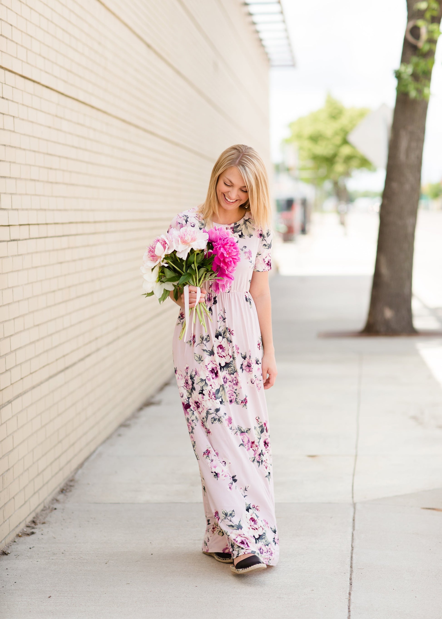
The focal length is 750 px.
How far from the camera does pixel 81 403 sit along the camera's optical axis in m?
4.96

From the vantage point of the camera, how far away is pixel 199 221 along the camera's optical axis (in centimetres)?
347

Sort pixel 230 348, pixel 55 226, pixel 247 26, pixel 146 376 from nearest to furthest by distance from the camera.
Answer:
pixel 230 348 < pixel 55 226 < pixel 146 376 < pixel 247 26

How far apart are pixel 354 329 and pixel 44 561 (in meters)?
7.70

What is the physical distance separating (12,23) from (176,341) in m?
1.81

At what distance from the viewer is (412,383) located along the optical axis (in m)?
7.25

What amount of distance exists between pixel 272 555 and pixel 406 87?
7570mm

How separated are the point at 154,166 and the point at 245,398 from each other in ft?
13.9

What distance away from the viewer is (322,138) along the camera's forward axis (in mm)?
64688

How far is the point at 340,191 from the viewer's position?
70.4m

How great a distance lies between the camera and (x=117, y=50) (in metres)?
5.77

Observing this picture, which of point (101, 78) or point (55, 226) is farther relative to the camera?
point (101, 78)

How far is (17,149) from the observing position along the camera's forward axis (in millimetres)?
3852

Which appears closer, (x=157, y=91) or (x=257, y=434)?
(x=257, y=434)

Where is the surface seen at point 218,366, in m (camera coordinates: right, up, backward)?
(-0.01, -0.26, -3.44)

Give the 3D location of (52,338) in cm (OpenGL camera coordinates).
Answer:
(-99, -17, -440)

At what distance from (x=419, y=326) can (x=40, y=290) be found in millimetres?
7887

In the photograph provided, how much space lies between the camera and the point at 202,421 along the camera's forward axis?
345cm

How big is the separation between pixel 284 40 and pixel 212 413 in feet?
52.3

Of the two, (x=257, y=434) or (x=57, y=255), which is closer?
(x=257, y=434)

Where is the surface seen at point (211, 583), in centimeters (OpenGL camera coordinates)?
(-4, -123, -336)

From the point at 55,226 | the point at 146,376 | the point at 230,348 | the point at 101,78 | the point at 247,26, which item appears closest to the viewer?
the point at 230,348

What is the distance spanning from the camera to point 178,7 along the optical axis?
7.99m
